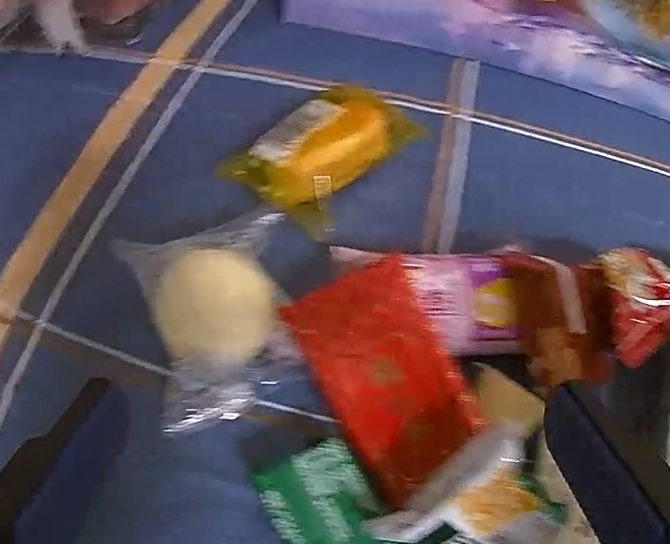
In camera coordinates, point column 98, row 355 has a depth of 0.250 meters.
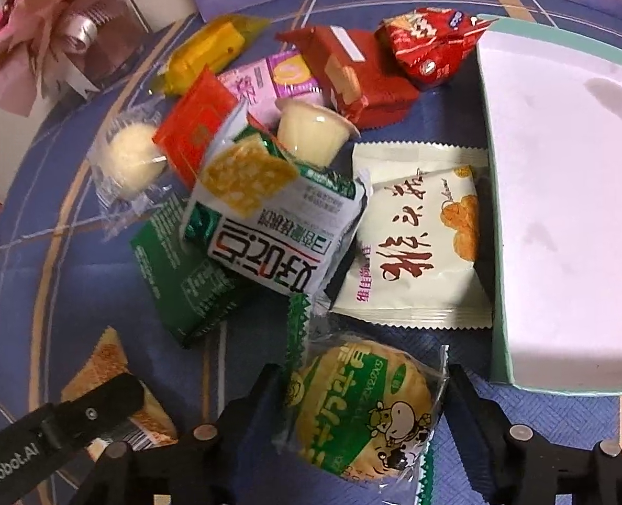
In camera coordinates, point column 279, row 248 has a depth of 0.114 meters.
